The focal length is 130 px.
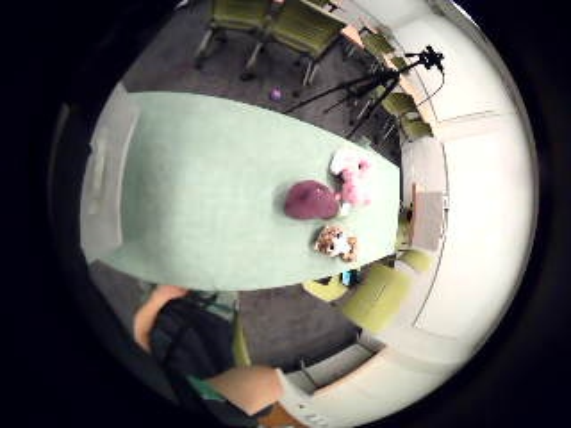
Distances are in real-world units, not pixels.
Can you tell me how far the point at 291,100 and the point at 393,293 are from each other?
1777 mm

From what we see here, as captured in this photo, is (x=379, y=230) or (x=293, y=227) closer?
(x=293, y=227)

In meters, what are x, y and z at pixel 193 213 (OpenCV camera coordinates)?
(-0.202, 0.015, 0.245)

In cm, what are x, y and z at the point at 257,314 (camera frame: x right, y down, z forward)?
(-35.2, 119.9, 119.4)

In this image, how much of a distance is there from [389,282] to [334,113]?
169.0 cm

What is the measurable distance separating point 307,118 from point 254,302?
6.330 ft

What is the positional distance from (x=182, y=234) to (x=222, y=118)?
0.272 metres

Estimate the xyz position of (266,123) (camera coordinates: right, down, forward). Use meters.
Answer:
(-0.057, -0.201, 0.296)

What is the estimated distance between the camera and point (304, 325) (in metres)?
1.372

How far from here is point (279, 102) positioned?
1019mm

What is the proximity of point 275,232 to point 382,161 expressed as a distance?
562 mm

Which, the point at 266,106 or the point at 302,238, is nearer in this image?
the point at 302,238

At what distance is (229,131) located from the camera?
0.862ft

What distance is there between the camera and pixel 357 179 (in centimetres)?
34.0

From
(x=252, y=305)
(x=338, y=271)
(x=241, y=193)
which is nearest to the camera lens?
(x=241, y=193)

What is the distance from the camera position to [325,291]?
797 millimetres

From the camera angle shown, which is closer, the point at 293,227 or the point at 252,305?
the point at 293,227

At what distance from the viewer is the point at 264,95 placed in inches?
38.08

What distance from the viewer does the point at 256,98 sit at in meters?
0.939

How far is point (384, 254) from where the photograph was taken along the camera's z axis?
1.824 ft

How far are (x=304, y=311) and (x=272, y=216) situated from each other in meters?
1.652

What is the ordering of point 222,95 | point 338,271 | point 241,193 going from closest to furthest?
point 241,193 → point 338,271 → point 222,95

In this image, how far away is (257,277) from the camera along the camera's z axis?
0.307 m
